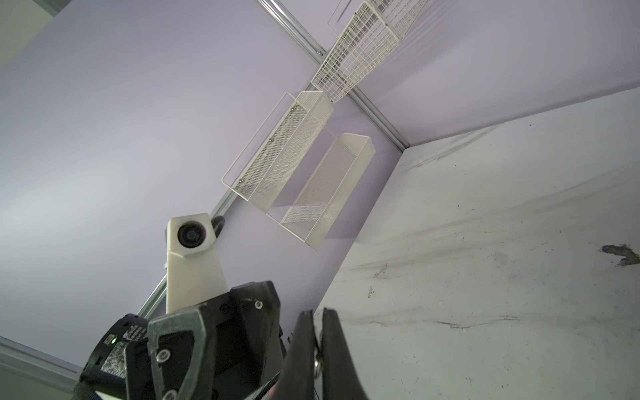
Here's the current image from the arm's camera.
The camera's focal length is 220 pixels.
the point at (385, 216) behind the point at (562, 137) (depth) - 282 millimetres.
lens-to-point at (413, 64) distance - 575 millimetres.
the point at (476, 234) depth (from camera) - 418 millimetres.
